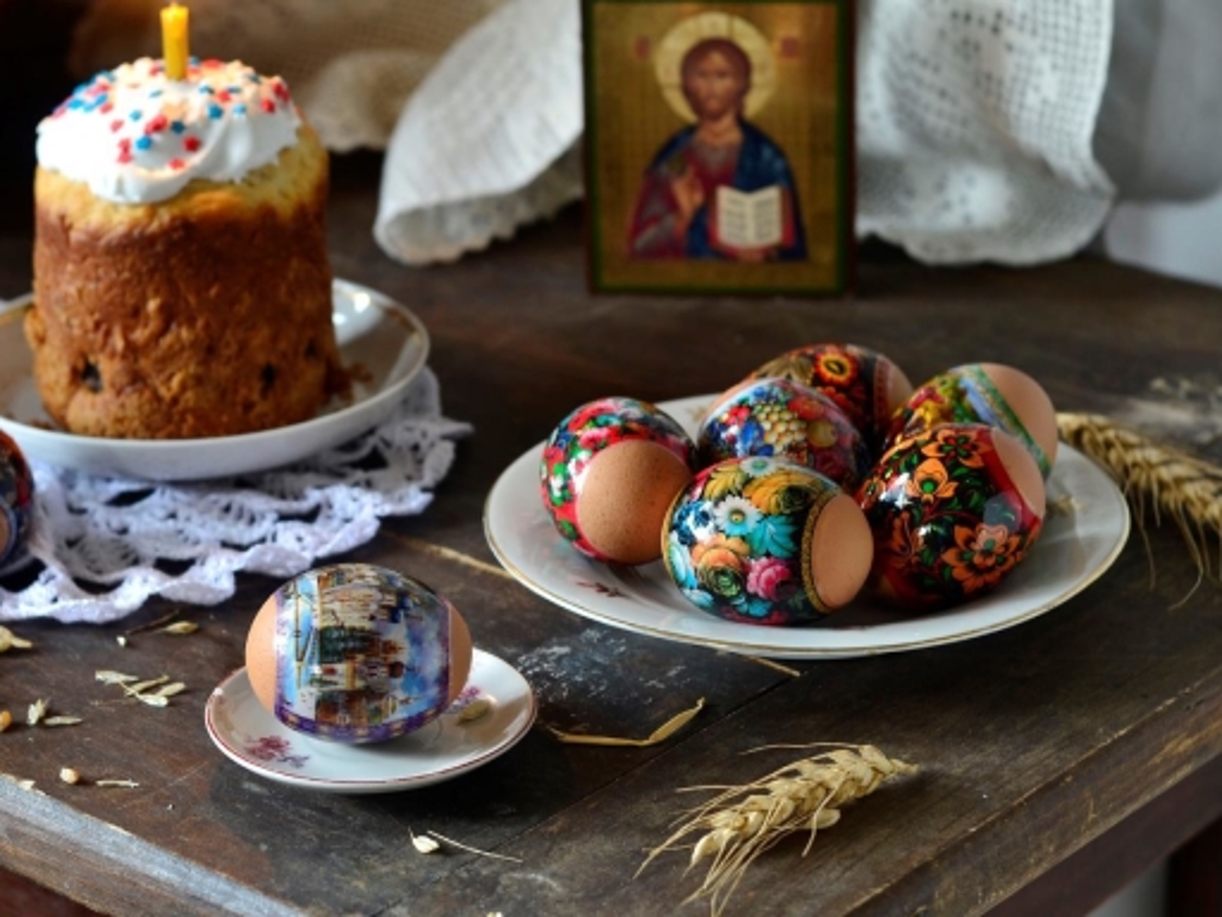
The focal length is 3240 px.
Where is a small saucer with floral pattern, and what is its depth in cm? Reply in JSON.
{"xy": [378, 760], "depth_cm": 82.9}
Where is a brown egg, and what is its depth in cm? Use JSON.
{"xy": [356, 653], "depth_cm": 81.8}
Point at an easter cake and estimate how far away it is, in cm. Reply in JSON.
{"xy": [182, 256], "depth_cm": 98.3}
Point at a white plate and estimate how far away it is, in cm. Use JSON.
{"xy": [834, 636], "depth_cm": 85.0}
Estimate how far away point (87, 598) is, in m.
0.931
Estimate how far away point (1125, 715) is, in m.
0.860
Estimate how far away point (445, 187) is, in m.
1.201
